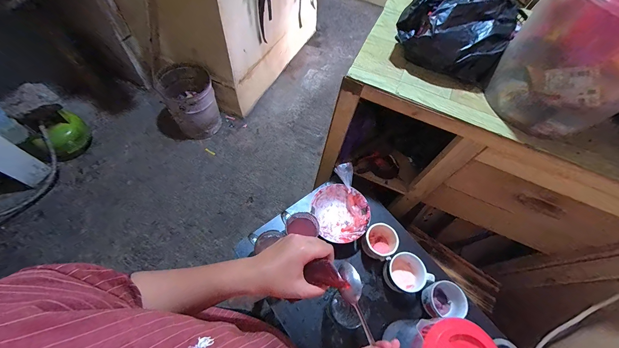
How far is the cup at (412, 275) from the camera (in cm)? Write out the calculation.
Endpoints: (391, 257), (420, 291)
Physical size ≈ 10.5 cm
Size in pixels = √((420 − 391)² + (291 − 257)²) = 45 px
Focal length ≈ 260 px
Depth = focal length × physical size / size in pixels = 260 × 10.5 / 45 = 60.7 cm
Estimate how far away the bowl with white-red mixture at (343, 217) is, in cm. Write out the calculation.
Endpoints: (310, 212), (370, 212)
Physical size ≈ 15.7 cm
Size in pixels = 370 − 310 = 60 px
Depth = focal length × physical size / size in pixels = 260 × 15.7 / 60 = 68.0 cm
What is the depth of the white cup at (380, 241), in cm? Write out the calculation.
Endpoints: (380, 222), (380, 261)
Physical size ≈ 9.7 cm
Size in pixels = 261 − 222 = 39 px
Depth = focal length × physical size / size in pixels = 260 × 9.7 / 39 = 64.7 cm
